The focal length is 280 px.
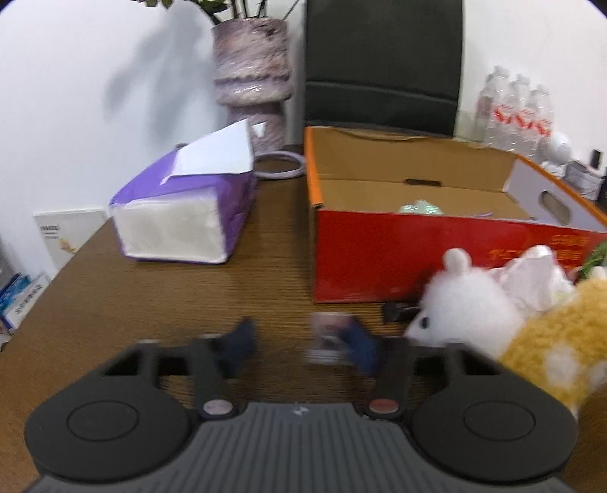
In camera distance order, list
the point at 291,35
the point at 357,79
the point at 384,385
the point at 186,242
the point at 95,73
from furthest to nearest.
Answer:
1. the point at 95,73
2. the point at 291,35
3. the point at 357,79
4. the point at 186,242
5. the point at 384,385

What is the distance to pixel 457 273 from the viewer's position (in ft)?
0.440

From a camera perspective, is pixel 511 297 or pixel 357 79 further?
pixel 357 79

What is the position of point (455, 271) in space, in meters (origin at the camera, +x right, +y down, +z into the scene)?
(0.082, 0.009, 0.135)

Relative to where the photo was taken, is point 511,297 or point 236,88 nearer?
point 511,297

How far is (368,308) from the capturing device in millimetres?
185

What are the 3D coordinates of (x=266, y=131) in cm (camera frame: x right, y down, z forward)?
(-5.9, -20.6, 43.9)

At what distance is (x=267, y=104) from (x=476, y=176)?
345mm

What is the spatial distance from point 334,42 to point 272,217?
0.297m

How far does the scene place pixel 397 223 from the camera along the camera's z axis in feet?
0.478

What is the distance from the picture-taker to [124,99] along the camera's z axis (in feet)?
1.603

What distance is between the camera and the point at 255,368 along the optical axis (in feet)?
0.488

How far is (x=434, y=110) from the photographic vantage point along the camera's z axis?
37.7 cm

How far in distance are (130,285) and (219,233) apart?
0.089 metres

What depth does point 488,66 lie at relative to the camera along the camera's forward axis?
1.290 feet

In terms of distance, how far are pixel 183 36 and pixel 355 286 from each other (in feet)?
1.947

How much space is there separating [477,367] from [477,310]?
5.1 centimetres

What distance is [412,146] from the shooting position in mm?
334

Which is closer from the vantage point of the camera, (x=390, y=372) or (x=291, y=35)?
(x=390, y=372)

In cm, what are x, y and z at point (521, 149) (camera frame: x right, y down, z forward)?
(48.2, -23.3, 45.2)

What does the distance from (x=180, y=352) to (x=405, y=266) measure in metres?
0.135

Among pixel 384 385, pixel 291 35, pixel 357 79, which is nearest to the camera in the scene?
pixel 384 385

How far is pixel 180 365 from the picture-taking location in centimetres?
8.5
